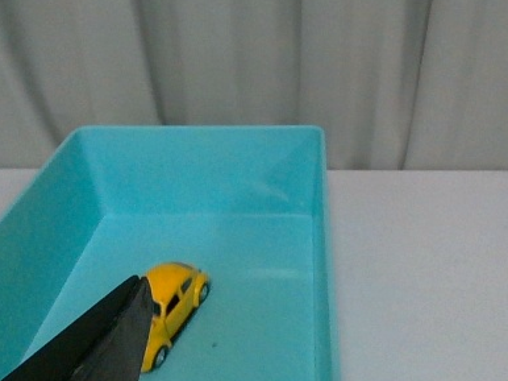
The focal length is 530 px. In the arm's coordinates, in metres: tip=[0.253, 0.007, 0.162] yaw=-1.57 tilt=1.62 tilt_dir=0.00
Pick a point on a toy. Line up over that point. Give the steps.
Toy: at (178, 284)
Spot straight below the gripper: below the picture
Offset right in the picture ~ -0.099 m
Offset up in the picture ~ 0.224 m
Picture right, in the arm's axes = (cos(yaw), sin(yaw)) = (cos(-1.57), sin(-1.57)) = (0.001, -1.000)
Picture up, in the arm's axes = (-sin(yaw), cos(yaw)) = (1.000, 0.001)
Move = offset right * picture right + offset up * picture up = -0.099 * (0.001, -1.000) + 0.224 * (1.000, 0.001) = (0.224, 0.099) m
Goal = tip + move = (0.253, 0.007) + (0.224, 0.099) = (0.477, 0.106) m
Distance to move = sqrt(0.224**2 + 0.099**2) = 0.245 m
Lined up already (within 0.02 m)? 0.245 >= 0.02, so no
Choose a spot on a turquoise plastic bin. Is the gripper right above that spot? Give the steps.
Turquoise plastic bin: at (265, 207)
Spot straight below the gripper: below the picture
Offset right in the picture ~ -0.046 m
Offset up in the picture ~ 0.387 m
Picture right, in the arm's axes = (cos(yaw), sin(yaw)) = (cos(-1.57), sin(-1.57)) = (0.001, -1.000)
Picture up, in the arm's axes = (-sin(yaw), cos(yaw)) = (1.000, 0.001)
Move = offset right * picture right + offset up * picture up = -0.046 * (0.001, -1.000) + 0.387 * (1.000, 0.001) = (0.387, 0.046) m
Goal = tip + move = (0.253, 0.007) + (0.387, 0.046) = (0.640, 0.053) m
Distance to move = sqrt(0.387**2 + 0.046**2) = 0.390 m
Lined up (within 0.02 m)? 0.390 >= 0.02, so no
